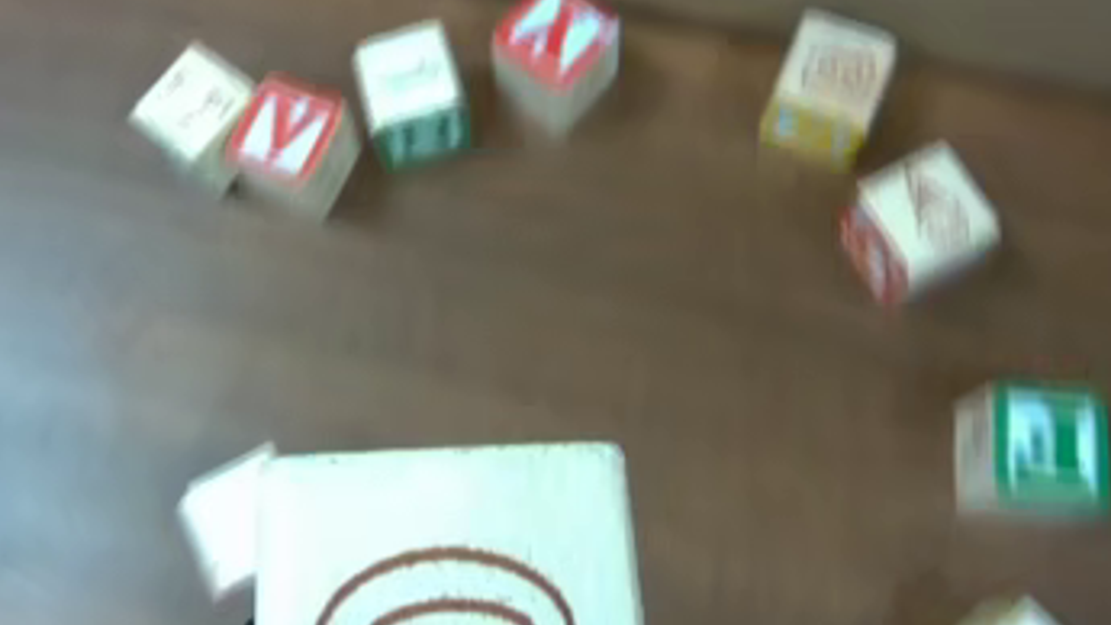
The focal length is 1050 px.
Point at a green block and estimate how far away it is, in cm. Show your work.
Pixel: (429, 136)
Edges: (382, 151), (469, 127)
Apparent span = √((469 − 382)² + (151 − 127)²) = 90 px
Actual span ≈ 2.9 cm
Distance = focal length × actual span / apparent span = 1050 × 2.9 / 90 = 33.8 cm
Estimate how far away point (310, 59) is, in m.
0.370
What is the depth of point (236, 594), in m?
0.319
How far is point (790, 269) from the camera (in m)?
0.330
